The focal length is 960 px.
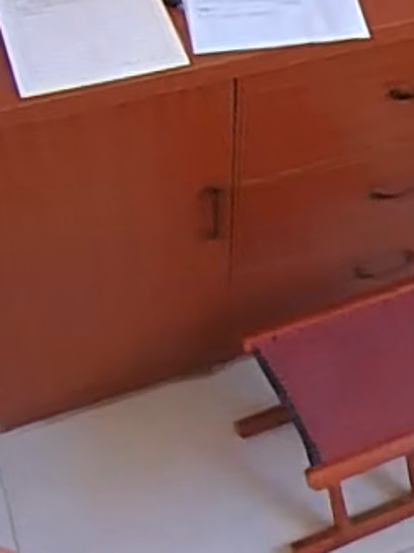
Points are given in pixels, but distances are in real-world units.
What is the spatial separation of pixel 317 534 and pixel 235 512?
128 mm

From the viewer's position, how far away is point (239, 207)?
1.295 m

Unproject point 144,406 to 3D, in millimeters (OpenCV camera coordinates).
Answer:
(-95, 201, 1532)

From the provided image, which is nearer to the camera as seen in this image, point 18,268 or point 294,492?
point 18,268

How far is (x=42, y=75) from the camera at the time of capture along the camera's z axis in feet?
3.334

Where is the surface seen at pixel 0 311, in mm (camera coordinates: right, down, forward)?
(-283, 46, 1379)

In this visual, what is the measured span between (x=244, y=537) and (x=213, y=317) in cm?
32.9

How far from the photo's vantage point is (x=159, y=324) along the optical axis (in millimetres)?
1422

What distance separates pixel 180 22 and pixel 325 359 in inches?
20.09

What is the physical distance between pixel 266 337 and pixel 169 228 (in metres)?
0.208

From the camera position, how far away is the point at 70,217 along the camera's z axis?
1.272 metres

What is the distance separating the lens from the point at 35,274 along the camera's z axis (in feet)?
4.398

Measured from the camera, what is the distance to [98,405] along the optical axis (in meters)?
1.534

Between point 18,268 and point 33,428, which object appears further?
point 33,428

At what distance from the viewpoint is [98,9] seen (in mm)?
1096

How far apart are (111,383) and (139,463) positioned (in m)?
0.128

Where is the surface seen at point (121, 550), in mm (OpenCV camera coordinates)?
(-122, 398, 1459)

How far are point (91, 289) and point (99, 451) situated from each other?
0.953ft

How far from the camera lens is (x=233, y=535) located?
1466 millimetres

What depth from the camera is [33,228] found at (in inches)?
50.56
